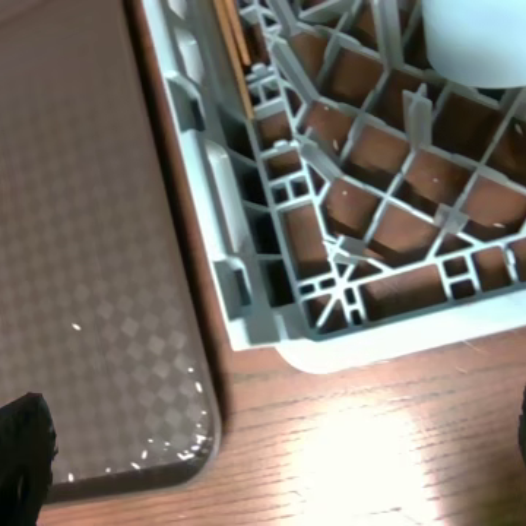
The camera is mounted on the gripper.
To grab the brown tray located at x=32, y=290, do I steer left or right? Left
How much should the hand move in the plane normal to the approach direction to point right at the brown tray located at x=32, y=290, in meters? 0.196 m left; 0.107 m down
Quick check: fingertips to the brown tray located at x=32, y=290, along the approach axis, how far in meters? 0.261 m
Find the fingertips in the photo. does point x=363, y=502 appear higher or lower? Lower
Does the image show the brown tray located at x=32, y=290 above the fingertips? Yes
